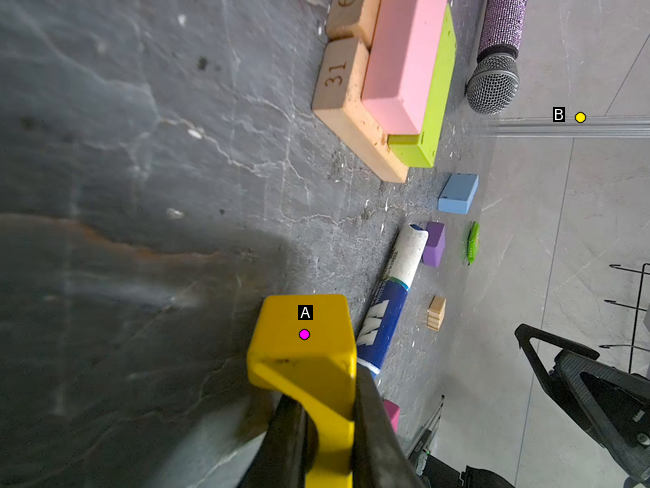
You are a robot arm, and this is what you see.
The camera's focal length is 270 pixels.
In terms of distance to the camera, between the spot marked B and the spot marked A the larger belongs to the spot marked B.
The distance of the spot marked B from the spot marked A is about 94.6 centimeters.
